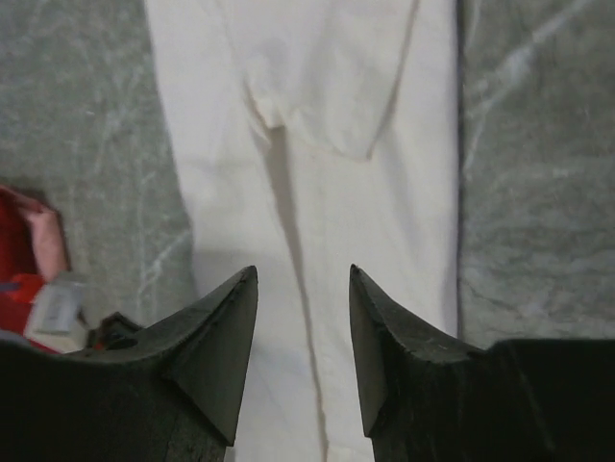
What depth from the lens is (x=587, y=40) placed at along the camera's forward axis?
0.18 m

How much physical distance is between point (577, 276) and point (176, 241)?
342 mm

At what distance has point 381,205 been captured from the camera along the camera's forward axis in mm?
258

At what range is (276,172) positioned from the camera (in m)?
0.30

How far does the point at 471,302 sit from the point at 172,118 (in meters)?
0.29

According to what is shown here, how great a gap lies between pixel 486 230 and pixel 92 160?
1.376ft

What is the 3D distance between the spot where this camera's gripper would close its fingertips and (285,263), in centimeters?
17.1

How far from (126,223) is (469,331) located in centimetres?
37.3

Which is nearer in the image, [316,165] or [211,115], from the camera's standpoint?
[316,165]

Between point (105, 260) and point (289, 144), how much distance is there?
33.4cm

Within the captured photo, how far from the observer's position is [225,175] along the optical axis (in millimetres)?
326

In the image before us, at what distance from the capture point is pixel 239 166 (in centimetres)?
31.5

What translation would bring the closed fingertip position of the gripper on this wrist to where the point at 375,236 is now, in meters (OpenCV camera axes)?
(0.048, -0.013, 0.118)

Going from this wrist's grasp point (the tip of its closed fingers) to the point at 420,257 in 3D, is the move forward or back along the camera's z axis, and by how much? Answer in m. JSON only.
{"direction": "forward", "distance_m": 0.105}

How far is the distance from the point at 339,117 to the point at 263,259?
14.1 centimetres

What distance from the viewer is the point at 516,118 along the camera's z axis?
7.96 inches

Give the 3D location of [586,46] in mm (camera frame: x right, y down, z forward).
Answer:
(130, -87, 179)

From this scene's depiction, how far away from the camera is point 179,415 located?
6.7 centimetres

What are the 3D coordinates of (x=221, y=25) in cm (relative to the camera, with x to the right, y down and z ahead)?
(-7.1, -15.4, 28.4)

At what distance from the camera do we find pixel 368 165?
10.02 inches

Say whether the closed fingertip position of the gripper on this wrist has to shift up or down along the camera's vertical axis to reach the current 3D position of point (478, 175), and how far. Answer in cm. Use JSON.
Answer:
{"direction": "up", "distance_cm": 5.0}

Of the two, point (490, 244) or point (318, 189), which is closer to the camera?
point (490, 244)

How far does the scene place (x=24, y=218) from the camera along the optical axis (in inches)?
19.90

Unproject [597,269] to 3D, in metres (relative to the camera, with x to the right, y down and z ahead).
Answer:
(0.153, 0.022, 0.203)

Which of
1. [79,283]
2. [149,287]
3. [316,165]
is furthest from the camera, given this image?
[149,287]

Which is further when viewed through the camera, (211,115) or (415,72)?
(211,115)

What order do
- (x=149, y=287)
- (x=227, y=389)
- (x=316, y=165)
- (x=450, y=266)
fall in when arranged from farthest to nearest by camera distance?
(x=149, y=287) > (x=316, y=165) > (x=450, y=266) > (x=227, y=389)
